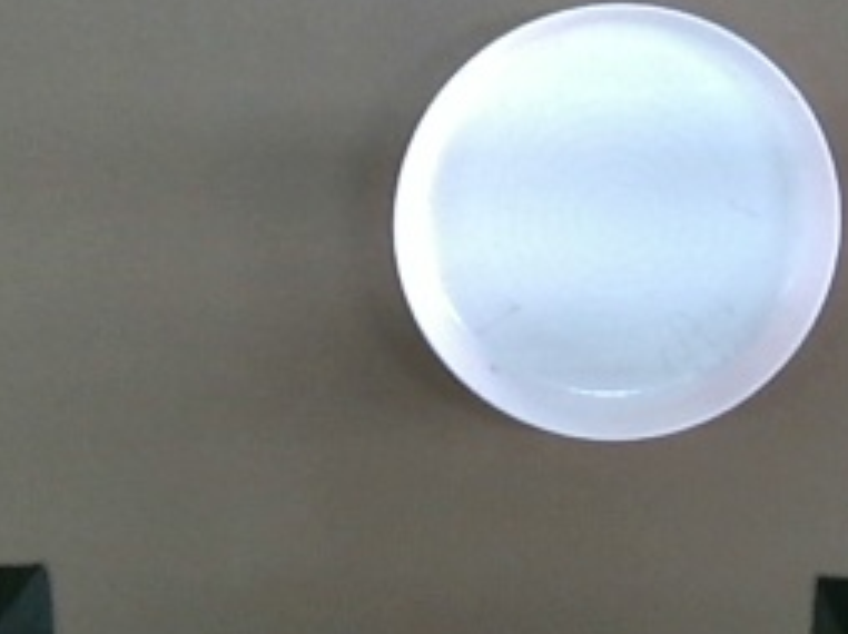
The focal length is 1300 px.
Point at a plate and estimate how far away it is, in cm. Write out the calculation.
Location: (622, 188)
Endpoints: (395, 221), (839, 221)
Apparent size = 839 - 395 = 444 px
True size ~ 18.4 cm
Depth = focal length * true size / apparent size = 1300 * 18.4 / 444 = 53.9 cm
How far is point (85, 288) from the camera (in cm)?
55.1
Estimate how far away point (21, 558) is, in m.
0.571
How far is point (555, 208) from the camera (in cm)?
54.6
